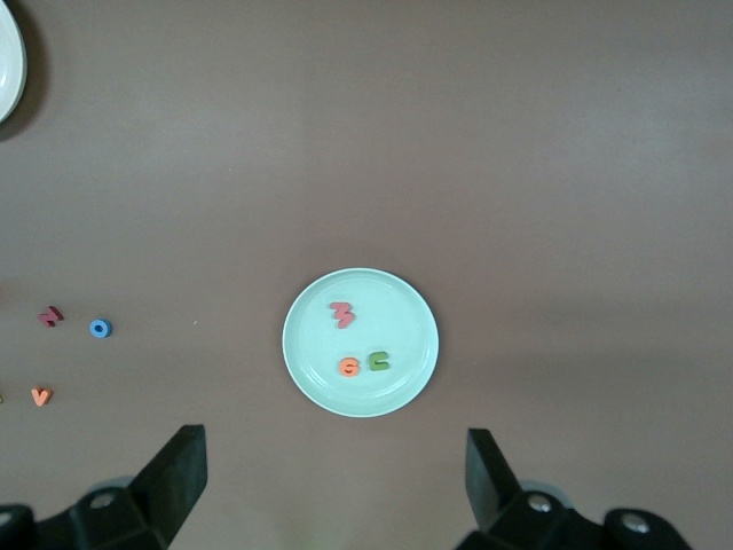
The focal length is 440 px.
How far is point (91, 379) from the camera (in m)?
0.616
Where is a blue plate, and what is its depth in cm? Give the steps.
Location: (360, 332)
Opposite edges: (283, 342), (438, 342)
Apparent span = 438 - 283 = 155 px
True span ≈ 19.8 cm
Distance = focal length · true span / apparent span = 440 · 19.8 / 155 = 56.2 cm
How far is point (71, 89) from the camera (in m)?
0.548
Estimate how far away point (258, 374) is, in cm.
60.4
